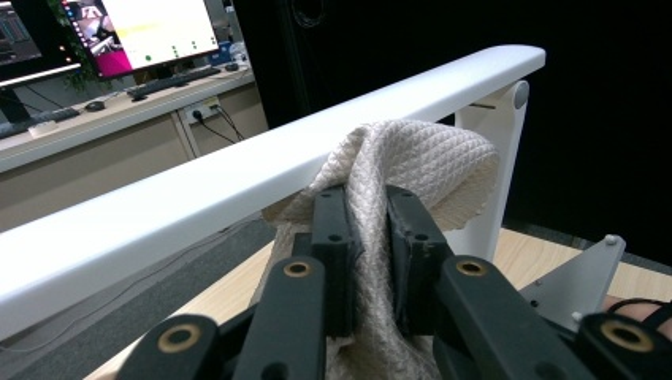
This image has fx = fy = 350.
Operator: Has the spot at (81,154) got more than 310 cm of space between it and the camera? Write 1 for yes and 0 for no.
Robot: 0
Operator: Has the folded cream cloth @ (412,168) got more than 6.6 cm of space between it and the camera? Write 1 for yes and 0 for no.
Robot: 1
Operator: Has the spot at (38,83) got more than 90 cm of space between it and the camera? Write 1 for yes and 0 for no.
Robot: 1
